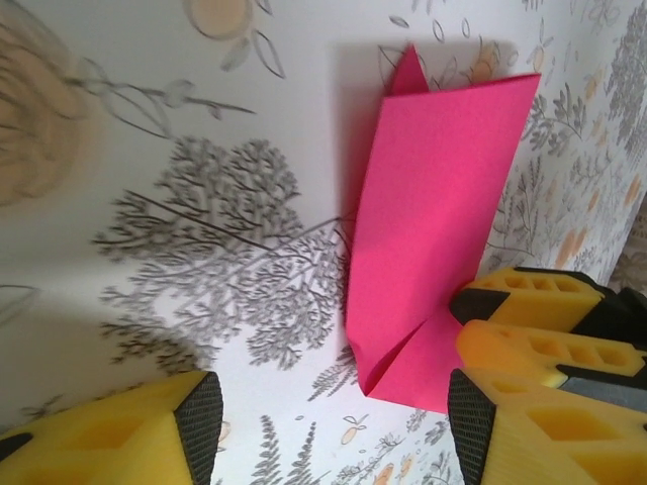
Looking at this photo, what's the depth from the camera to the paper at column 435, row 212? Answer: That's 13.9 cm.
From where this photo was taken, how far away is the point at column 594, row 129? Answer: About 26.5 cm.
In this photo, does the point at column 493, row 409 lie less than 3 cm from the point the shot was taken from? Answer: Nope
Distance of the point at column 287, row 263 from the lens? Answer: Roughly 10.4 cm from the viewpoint.
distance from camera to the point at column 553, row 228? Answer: It's 27.5 cm away.
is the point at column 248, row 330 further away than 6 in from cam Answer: Nope
